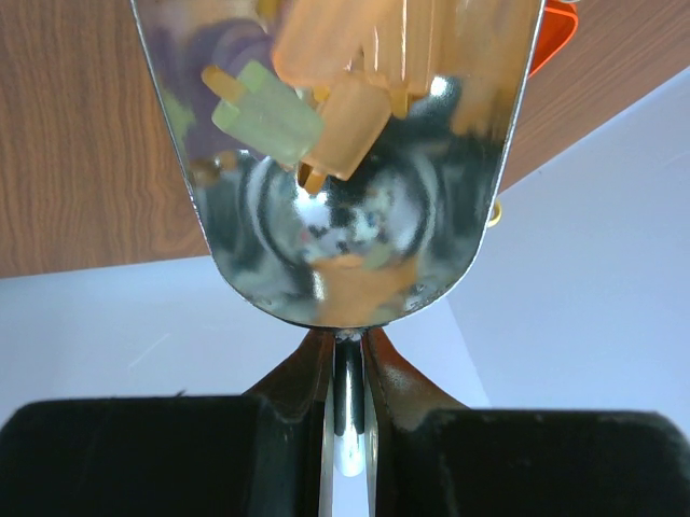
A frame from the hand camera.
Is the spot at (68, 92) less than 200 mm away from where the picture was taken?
nope
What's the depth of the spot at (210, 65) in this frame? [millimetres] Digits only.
85
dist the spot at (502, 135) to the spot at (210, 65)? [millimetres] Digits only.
66
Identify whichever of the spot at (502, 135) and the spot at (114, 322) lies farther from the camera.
spot at (114, 322)
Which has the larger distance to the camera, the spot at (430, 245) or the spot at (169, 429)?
spot at (430, 245)
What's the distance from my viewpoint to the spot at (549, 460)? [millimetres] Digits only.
31
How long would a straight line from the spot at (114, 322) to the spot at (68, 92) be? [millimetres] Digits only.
339
